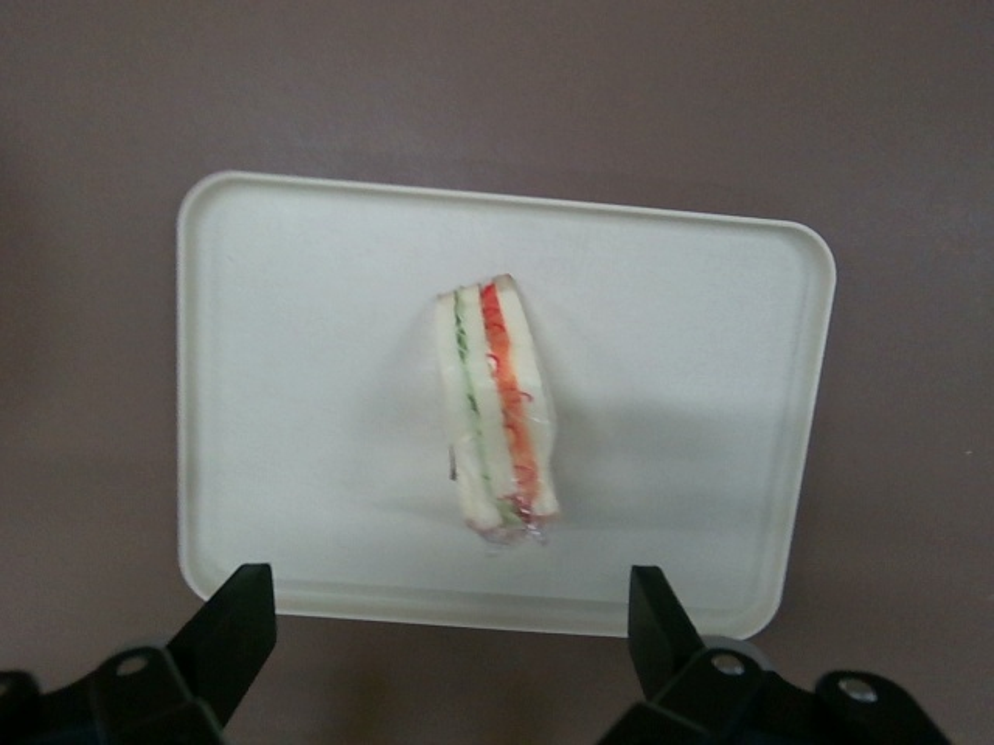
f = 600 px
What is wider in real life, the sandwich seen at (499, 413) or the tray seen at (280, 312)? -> tray
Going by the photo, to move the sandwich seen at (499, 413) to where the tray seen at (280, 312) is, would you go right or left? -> left
